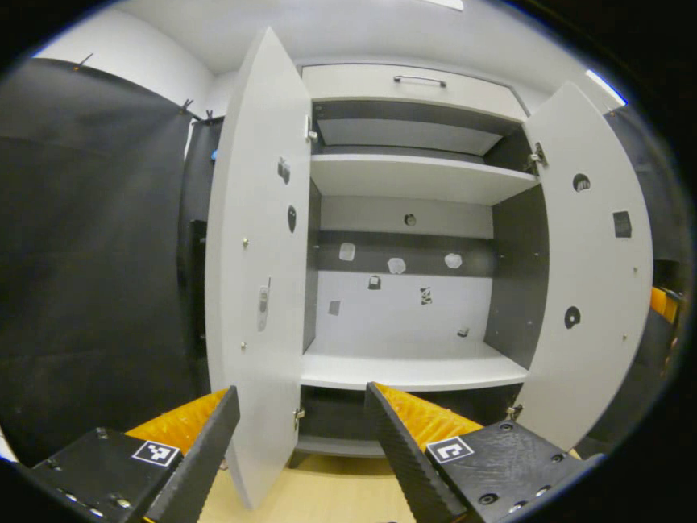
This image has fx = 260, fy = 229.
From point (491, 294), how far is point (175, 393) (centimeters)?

117.6 centimeters

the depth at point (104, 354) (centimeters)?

46.4 centimeters

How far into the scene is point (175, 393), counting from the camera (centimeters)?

72.0 centimeters

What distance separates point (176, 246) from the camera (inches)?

32.3 inches

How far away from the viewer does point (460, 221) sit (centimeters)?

63.2 centimeters

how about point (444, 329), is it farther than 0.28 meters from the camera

yes

